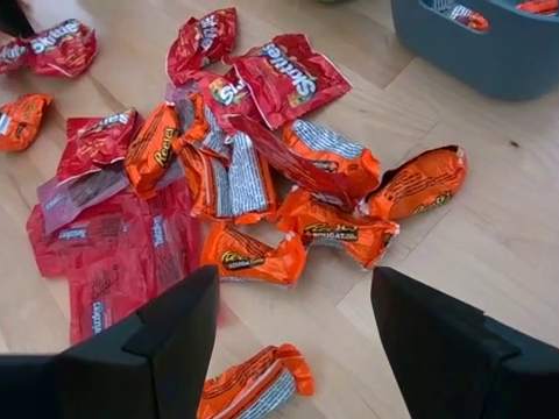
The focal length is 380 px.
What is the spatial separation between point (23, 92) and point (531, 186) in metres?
0.447

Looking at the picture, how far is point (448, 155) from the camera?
236 millimetres

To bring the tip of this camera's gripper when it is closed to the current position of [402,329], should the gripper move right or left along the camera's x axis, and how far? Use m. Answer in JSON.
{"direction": "right", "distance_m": 0.023}

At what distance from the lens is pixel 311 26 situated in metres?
0.317

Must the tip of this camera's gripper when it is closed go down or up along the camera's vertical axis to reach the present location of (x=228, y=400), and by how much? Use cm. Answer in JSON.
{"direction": "down", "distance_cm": 8.3}

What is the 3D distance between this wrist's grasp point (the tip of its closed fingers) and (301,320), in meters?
0.130

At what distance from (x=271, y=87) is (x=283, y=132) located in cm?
3.9

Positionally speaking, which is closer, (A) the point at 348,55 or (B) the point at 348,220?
(B) the point at 348,220

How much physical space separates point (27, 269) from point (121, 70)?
0.196 meters

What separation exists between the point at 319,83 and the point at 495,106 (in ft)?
0.392

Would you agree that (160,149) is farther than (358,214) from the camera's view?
Yes

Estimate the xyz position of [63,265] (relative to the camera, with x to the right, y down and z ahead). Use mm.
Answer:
(-161, 42, 272)

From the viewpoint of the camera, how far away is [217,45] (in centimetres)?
31.5

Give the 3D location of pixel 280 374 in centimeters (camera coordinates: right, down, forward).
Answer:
(0.0, 8.9, 20.4)

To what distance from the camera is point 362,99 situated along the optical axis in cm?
28.0

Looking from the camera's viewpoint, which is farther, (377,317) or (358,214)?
(358,214)

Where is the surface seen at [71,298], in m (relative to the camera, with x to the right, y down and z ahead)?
(-0.150, 0.064, 0.262)

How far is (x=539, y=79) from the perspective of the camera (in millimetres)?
225

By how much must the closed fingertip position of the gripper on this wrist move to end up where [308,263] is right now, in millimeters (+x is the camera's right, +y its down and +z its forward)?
(13, 16, 132)

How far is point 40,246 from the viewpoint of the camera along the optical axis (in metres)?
0.283

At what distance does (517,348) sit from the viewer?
2.49 inches

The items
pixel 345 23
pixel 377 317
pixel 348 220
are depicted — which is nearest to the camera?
pixel 377 317

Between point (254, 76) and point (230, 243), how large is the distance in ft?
0.422

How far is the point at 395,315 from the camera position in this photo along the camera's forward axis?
0.091 m

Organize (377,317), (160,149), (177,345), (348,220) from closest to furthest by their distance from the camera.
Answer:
(177,345) → (377,317) → (348,220) → (160,149)

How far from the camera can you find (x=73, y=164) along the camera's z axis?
0.975 ft

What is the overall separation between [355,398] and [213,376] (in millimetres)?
84
